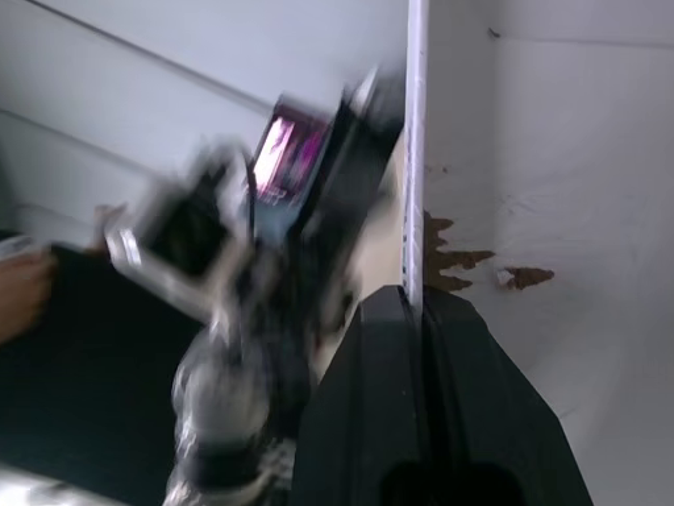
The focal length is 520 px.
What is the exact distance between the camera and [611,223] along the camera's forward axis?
0.108 metres

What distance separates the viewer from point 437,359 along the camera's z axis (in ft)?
0.235

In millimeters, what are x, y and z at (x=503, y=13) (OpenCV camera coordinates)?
(35, -51, 108)

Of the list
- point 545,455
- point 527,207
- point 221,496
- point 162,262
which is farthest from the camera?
point 221,496

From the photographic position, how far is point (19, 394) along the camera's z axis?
0.931 meters

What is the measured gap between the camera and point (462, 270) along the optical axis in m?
0.103

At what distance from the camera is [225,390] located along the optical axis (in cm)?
33.2

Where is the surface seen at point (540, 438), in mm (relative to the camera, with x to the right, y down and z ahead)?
(25, 23, 62)

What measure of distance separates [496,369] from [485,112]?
2.23 inches

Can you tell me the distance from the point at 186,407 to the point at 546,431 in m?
0.306

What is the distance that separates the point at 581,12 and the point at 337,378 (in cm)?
9.5

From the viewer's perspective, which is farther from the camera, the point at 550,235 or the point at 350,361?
the point at 550,235

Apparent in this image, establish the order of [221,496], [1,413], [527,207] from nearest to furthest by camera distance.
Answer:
[527,207] < [221,496] < [1,413]

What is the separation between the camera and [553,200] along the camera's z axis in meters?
0.105

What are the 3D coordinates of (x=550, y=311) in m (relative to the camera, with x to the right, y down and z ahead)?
(0.047, 0.013, 0.111)

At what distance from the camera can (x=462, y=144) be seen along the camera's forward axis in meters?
0.102

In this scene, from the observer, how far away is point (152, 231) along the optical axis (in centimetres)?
25.0

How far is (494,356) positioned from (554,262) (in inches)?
1.83

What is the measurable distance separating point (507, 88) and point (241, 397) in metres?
0.281

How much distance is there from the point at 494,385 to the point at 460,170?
4.8 centimetres

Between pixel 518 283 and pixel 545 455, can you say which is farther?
pixel 518 283

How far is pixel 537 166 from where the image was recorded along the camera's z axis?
10.5 centimetres

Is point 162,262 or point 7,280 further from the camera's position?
point 7,280
